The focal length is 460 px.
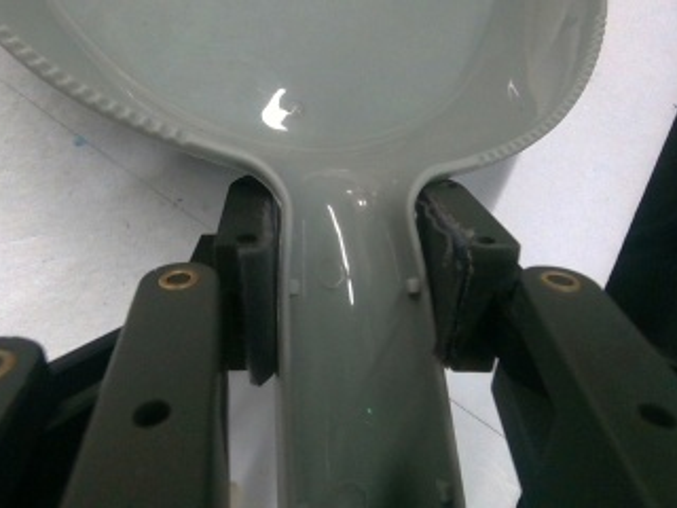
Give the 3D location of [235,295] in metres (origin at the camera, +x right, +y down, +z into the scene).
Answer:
(-0.018, 0.007, 0.081)

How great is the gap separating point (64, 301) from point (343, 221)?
0.228 feet

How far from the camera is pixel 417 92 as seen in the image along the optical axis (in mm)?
134

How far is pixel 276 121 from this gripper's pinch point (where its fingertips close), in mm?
36

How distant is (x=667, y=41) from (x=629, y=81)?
32 millimetres

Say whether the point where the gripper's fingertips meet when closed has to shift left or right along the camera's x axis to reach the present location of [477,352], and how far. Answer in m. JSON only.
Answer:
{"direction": "right", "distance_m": 0.027}

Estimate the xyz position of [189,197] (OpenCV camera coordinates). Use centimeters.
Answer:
(-4.0, -1.5, 12.0)

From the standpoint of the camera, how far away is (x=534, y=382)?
0.242ft

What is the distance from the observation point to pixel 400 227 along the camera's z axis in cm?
9.6

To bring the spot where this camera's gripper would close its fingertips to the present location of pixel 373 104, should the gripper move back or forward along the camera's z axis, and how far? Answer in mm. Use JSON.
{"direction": "forward", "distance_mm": 21}

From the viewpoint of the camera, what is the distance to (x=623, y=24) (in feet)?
0.616

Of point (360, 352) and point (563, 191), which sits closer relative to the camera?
point (360, 352)

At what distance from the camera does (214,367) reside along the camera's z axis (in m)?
0.059

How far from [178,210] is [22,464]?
3.00 inches

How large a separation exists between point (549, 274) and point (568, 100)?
61 mm

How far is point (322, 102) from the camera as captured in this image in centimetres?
12.5

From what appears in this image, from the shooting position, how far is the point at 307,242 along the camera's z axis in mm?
92

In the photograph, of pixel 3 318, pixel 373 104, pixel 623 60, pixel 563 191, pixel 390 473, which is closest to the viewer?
pixel 390 473

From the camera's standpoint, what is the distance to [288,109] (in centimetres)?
12.2

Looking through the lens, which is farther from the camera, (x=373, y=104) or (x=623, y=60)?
(x=623, y=60)

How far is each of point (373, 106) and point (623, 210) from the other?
10.3 centimetres

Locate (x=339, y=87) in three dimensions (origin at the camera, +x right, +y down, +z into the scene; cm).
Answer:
(0.0, -4.6, 12.8)

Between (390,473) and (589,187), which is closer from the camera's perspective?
(390,473)

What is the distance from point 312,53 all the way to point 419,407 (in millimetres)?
97

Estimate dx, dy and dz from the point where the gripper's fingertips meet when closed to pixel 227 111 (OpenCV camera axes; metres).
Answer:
(-0.027, -0.032, 0.008)

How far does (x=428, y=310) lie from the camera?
3.54 inches

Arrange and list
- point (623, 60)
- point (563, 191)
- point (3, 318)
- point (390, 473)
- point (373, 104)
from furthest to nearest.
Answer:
point (623, 60)
point (563, 191)
point (373, 104)
point (3, 318)
point (390, 473)
